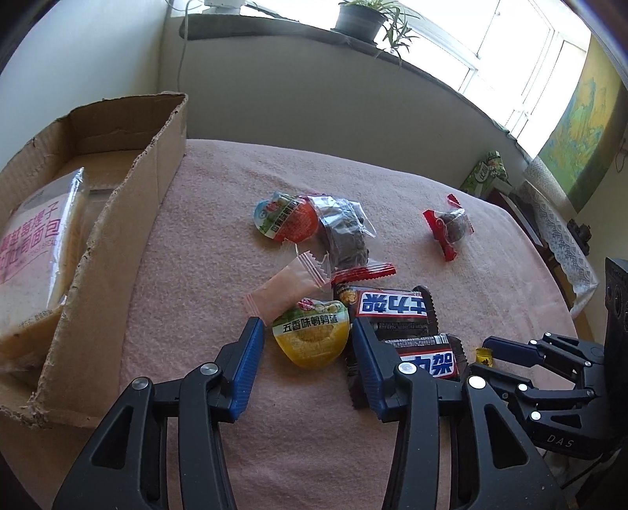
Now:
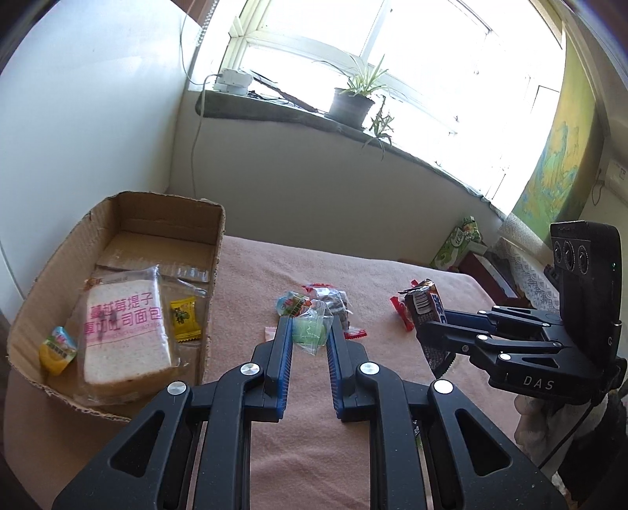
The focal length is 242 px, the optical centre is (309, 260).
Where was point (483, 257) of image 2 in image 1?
[508, 197]
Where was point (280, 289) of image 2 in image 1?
[265, 193]
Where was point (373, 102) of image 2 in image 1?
[386, 18]
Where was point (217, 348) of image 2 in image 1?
[155, 281]
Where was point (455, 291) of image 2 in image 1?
[491, 220]
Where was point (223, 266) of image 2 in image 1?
[188, 171]
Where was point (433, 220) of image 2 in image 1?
[456, 150]
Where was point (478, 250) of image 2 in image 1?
[503, 189]
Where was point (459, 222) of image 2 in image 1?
[483, 156]
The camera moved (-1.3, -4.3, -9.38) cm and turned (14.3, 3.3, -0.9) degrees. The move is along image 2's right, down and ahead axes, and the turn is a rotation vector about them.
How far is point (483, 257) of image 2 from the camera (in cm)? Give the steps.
In image 1: (508, 197)
Lens distortion: too large to triangulate
Depth ≈ 95.8 cm
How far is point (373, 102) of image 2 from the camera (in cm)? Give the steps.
In image 1: (386, 18)
Lens distortion: too large to triangulate
Depth ≈ 63.0 cm
